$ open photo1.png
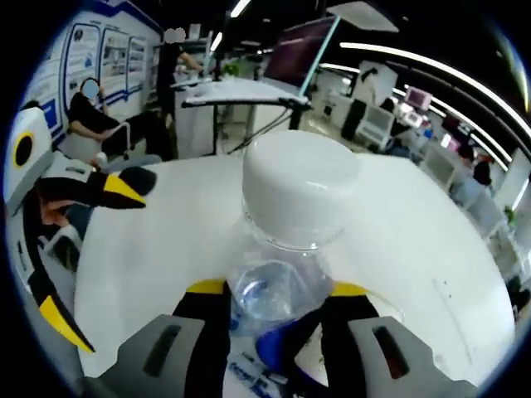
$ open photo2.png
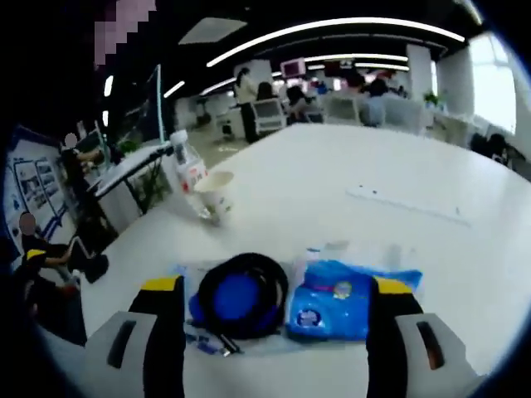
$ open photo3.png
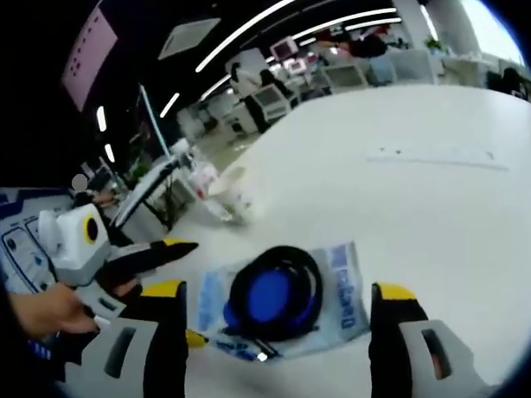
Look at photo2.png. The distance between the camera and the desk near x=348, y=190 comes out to 33.1 centimetres.
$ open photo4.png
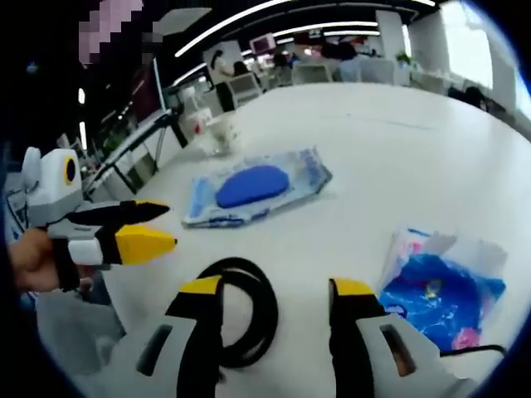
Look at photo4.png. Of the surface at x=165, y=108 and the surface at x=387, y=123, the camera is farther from the surface at x=165, y=108.
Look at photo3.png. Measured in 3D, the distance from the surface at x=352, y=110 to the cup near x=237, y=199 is 46.8 centimetres.
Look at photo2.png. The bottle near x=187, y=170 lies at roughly 28.0 centimetres from the camera.
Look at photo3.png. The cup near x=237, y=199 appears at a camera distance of 28.1 centimetres.
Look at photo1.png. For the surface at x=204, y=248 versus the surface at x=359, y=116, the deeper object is the surface at x=359, y=116.
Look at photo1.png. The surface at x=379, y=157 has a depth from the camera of 58.9 centimetres.
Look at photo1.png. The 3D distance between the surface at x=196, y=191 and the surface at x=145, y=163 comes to 67.9 centimetres.
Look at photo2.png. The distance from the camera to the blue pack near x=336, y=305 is 13.3 centimetres.
